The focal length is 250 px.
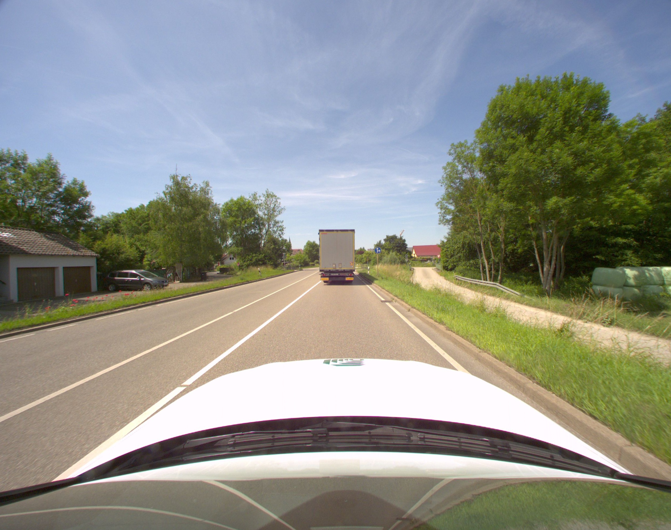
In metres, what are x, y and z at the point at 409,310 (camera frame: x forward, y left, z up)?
(7.91, -2.20, -1.47)

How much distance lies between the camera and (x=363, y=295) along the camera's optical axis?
11.9 m

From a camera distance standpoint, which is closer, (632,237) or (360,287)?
(360,287)

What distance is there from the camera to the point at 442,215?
26.7 metres

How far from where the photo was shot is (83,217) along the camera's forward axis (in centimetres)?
2339

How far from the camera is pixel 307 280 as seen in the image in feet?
77.5

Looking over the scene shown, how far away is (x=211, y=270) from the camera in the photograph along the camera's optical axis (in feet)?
219

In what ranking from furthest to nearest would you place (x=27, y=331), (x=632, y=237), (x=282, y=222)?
(x=282, y=222) → (x=632, y=237) → (x=27, y=331)

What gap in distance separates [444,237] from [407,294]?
31.1 meters

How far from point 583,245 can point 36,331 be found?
35.7 meters

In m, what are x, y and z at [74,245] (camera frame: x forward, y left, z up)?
(20.35, 21.56, 1.40)

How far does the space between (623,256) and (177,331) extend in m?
33.4

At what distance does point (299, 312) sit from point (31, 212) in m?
26.2

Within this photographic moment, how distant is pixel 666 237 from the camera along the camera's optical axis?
22590mm

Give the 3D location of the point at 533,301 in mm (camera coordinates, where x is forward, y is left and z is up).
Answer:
(13018, -10023, -1930)

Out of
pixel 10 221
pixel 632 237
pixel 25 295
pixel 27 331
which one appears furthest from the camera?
pixel 632 237

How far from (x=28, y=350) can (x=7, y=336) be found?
6.16ft

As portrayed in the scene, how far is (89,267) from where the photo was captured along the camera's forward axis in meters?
20.7

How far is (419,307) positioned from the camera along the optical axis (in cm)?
746

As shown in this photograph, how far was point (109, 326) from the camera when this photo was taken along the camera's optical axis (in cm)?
647

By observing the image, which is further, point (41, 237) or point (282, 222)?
point (282, 222)

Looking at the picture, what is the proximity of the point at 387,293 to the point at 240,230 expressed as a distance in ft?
128

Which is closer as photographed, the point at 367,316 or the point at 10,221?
the point at 367,316
